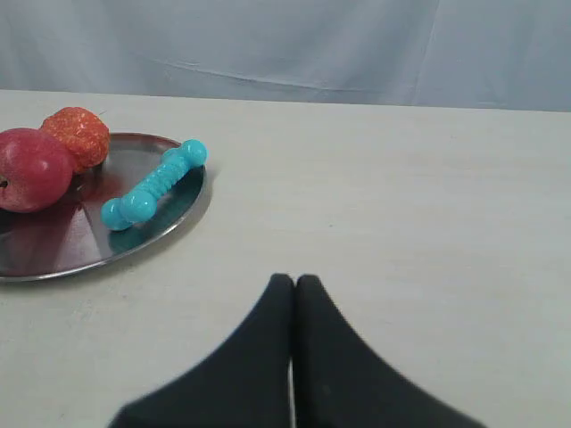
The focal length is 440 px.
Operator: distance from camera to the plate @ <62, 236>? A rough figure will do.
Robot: About 42 centimetres.
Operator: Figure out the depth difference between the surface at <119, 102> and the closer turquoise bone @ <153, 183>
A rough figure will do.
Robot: About 26 centimetres.
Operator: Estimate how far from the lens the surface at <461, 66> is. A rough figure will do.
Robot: About 99 centimetres.
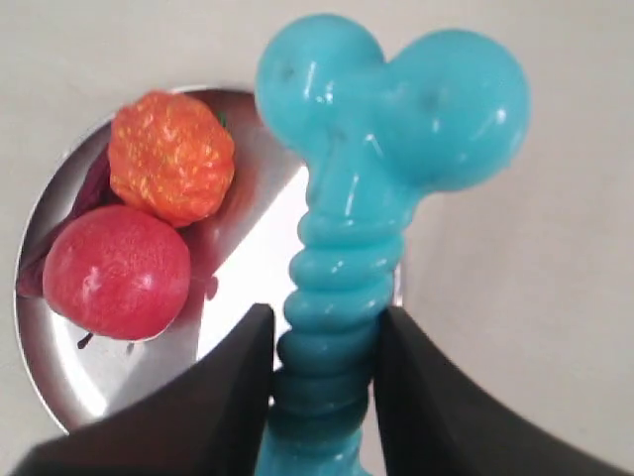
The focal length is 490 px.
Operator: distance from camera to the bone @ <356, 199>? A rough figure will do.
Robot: About 11 centimetres.
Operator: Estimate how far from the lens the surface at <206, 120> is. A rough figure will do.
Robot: About 28 centimetres.
